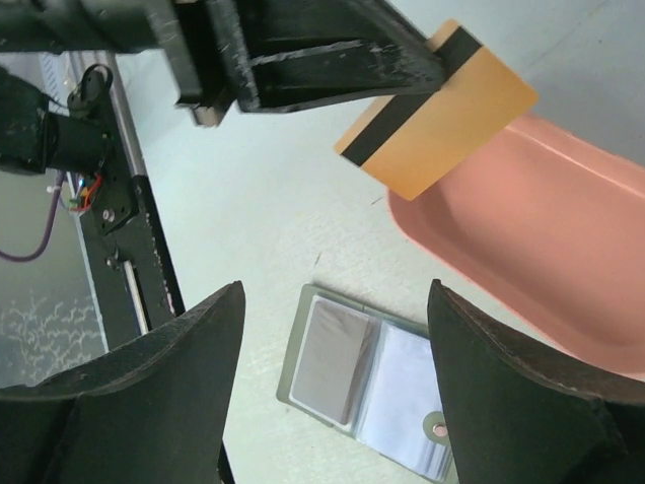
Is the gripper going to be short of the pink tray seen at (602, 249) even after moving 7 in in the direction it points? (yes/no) no
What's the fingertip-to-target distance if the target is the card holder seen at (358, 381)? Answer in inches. About 8.0 in.
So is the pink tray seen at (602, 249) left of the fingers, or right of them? right
